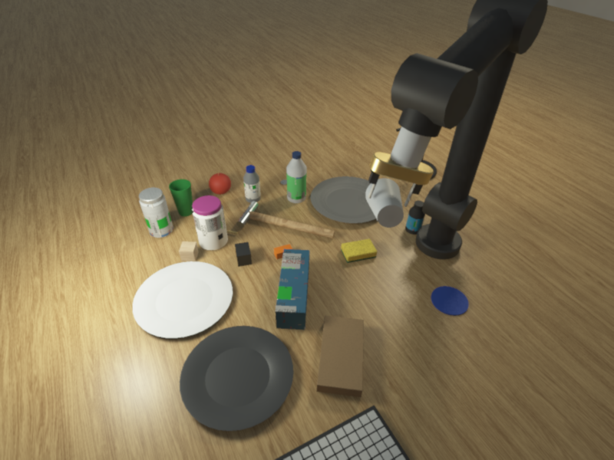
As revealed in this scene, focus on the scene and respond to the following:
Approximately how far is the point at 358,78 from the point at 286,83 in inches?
16.21

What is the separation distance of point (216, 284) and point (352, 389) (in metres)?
0.456

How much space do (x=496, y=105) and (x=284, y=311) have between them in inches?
26.38

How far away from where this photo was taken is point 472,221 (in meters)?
1.307

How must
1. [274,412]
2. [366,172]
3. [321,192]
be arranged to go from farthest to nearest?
[366,172], [321,192], [274,412]

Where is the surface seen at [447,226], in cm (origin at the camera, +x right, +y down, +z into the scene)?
(39.5, -1.0, 112.2)

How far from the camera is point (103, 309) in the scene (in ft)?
3.342

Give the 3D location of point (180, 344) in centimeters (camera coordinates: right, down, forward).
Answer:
(-29.9, 27.1, 94.5)

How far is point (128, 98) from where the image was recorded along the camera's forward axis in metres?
1.987

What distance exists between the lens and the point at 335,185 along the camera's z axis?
143.1 centimetres

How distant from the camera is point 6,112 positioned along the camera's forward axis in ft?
6.067

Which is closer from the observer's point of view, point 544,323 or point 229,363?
point 229,363

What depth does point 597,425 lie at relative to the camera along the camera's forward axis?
2.692 feet

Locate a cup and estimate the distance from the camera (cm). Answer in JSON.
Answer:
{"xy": [386, 202], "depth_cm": 78.1}

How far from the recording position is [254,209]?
1307 millimetres

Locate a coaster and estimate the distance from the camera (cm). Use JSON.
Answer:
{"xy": [450, 300], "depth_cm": 105.3}

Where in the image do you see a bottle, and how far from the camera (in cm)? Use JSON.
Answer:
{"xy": [415, 218], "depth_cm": 121.3}

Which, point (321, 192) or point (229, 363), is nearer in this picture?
point (229, 363)

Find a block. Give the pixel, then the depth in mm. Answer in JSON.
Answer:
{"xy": [243, 254], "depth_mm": 1118}

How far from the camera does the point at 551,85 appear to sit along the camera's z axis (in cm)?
221.1

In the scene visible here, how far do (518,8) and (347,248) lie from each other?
687mm
